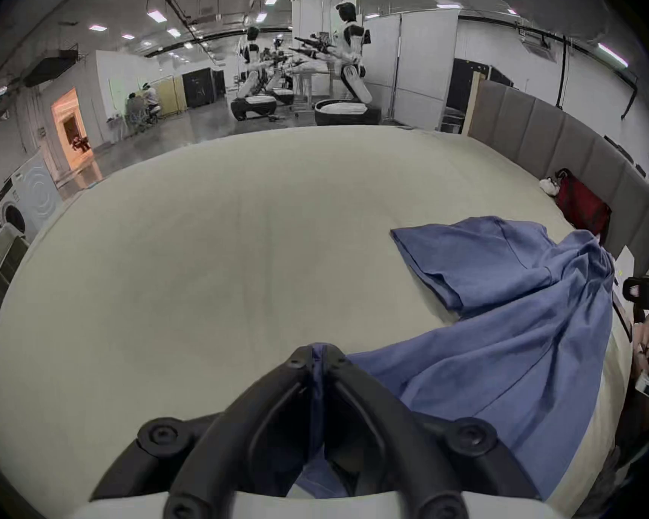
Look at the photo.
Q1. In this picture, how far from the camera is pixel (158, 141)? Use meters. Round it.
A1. Maybe 2.63 m.

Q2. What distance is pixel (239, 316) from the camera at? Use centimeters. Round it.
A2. Estimated at 18 cm.

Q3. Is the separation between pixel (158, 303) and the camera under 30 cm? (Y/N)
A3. Y

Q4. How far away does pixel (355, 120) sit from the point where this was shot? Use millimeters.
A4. That's 1897 mm.

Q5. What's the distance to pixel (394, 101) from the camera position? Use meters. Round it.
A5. It's about 2.49 m away.

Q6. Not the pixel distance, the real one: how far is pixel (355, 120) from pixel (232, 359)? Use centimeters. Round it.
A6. approx 234 cm

